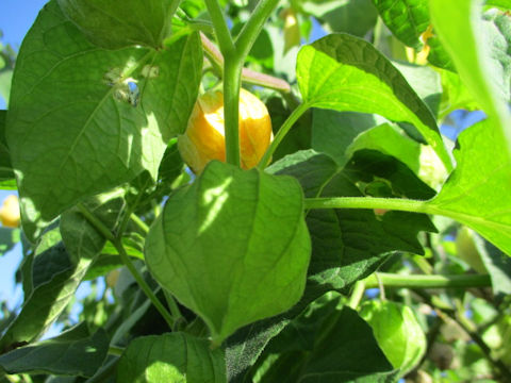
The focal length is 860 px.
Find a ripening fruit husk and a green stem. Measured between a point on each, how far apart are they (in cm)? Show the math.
Ripening fruit husk: pixel (213, 131), depth ≈ 28.3 cm
Green stem: pixel (428, 281), depth ≈ 39.0 cm
Difference across the image ≈ 11.0 cm
Depth difference = 39.0 - 28.3 = 10.7 cm
Distance = sqrt(difference across the image^2 + depth difference^2) = sqrt(11.0^2 + 10.7^2) = 15.3 cm
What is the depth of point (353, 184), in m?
0.290
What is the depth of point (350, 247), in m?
0.264
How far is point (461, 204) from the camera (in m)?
0.259
